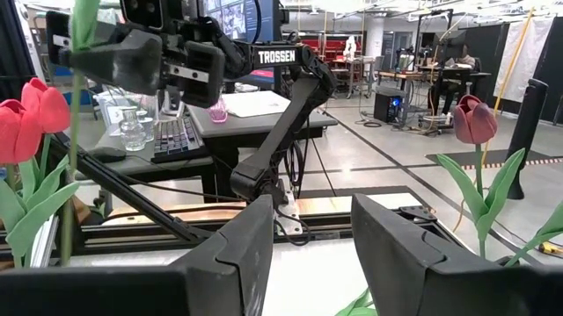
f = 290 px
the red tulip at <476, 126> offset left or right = 164 millimeters to the right
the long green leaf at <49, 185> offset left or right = 230 millimeters to the left
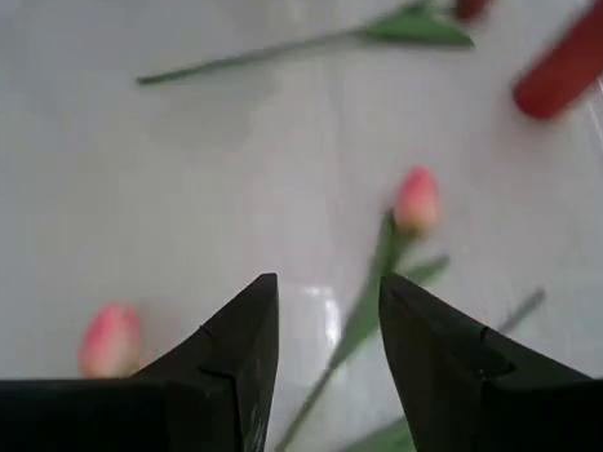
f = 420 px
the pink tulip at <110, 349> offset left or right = 109 millimeters to the left
